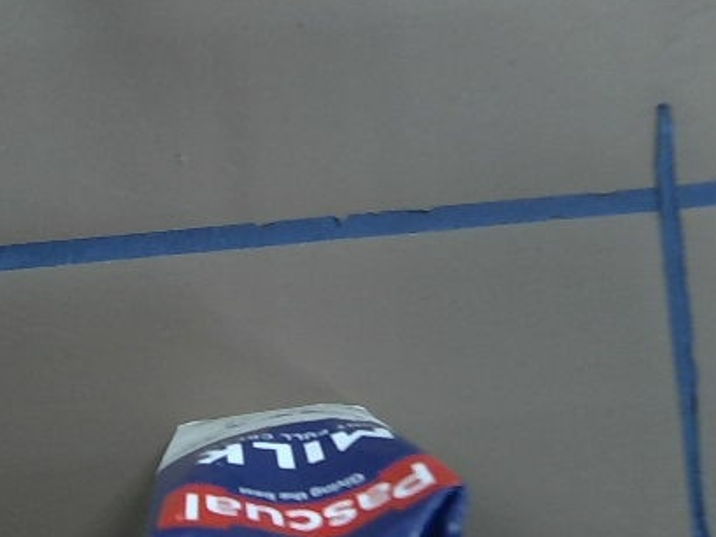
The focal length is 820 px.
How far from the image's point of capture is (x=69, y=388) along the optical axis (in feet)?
1.002

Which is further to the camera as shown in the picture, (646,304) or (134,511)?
(646,304)

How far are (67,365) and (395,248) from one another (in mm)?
136

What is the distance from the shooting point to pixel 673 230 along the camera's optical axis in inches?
13.50

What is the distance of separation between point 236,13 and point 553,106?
5.16 inches

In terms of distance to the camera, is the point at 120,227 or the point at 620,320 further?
the point at 620,320

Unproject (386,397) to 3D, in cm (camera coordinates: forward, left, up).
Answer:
(32.2, -1.1, -5.1)

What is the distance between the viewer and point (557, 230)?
1.102ft

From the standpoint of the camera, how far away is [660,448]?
336 mm

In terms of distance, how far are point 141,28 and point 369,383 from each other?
0.165 meters

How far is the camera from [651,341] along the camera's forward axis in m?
0.339

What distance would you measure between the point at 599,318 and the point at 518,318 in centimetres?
3.3

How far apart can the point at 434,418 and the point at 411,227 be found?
0.250ft

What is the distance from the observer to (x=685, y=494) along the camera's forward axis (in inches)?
13.25

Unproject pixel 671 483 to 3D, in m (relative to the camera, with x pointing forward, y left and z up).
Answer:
(0.336, -0.125, -0.087)

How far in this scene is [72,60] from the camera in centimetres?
31.3

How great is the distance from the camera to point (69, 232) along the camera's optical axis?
12.15 inches

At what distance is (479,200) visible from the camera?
33.2 cm

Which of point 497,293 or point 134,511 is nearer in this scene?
point 134,511

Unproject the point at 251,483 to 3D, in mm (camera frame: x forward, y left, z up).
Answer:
(176, 23, -47)

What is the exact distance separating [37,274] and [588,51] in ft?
0.771
